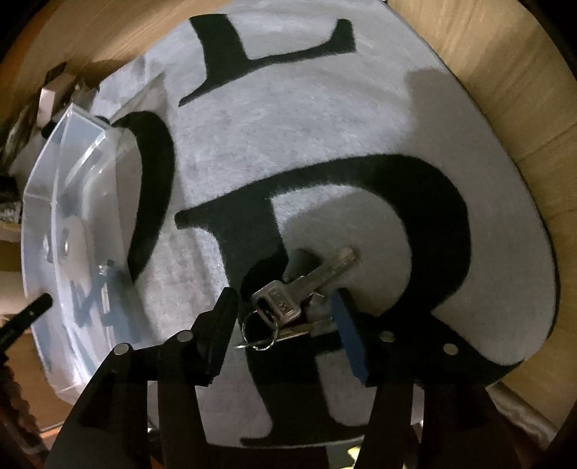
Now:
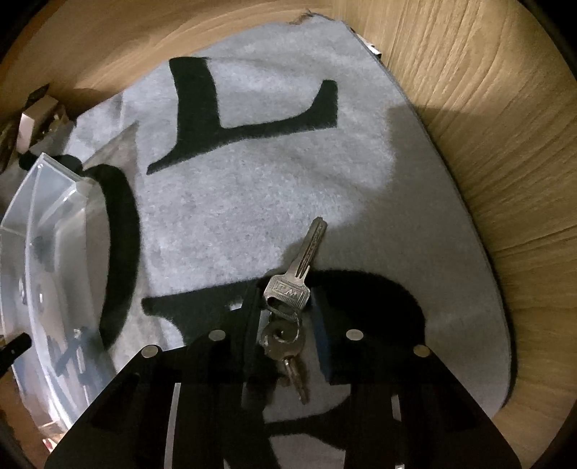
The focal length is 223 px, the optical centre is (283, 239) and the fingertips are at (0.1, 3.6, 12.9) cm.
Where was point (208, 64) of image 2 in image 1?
[228, 17]
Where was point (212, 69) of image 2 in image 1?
[233, 21]
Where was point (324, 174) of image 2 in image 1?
[351, 82]
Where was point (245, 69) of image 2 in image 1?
[264, 17]
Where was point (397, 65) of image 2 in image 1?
[402, 7]
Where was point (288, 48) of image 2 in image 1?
[300, 0]
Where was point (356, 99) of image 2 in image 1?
[369, 32]
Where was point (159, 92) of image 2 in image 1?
[183, 46]
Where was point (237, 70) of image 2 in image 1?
[257, 18]
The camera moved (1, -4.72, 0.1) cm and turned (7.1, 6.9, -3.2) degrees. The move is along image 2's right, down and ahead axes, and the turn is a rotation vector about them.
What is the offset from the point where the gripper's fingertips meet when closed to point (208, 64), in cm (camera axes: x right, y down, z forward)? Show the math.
Same point in image 1: (228, 17)
Lens distortion: too large to triangulate
Depth by eye ≈ 16.1 cm
Right of the camera ≈ -7.5 cm
Down from the camera ≈ -17.4 cm
From the fingertips = (right, down, depth) − fingertips = (-7.5, -17.4, 16.1) − (0.1, 3.6, 12.9) = (-7.6, -21.0, 3.2) cm
Between the fingers? no
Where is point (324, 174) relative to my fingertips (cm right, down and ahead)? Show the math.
Same point in image 1: (351, 82)
Lens distortion: too large to triangulate
Depth by eye ≈ 13.6 cm
Right of the camera ≈ 2.6 cm
Down from the camera ≈ -4.1 cm
From the fingertips = (right, down, depth) − fingertips = (2.6, -4.1, 13.6) − (0.1, 3.6, 12.9) = (2.5, -7.7, 0.7) cm
Between the fingers? no
